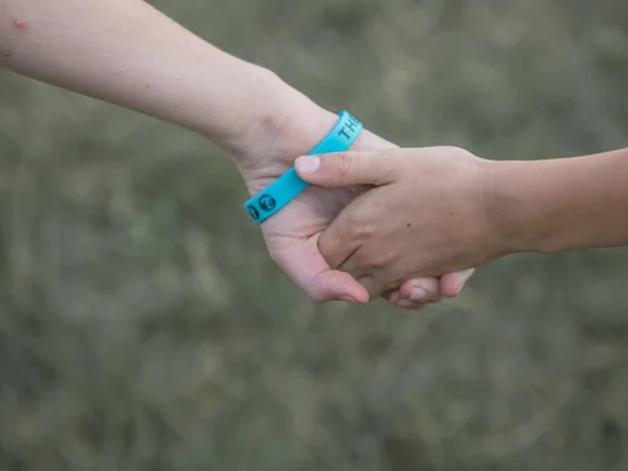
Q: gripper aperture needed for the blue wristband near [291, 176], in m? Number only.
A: 0.011
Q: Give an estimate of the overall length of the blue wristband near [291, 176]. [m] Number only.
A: 0.069
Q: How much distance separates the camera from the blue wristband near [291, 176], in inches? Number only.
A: 23.7
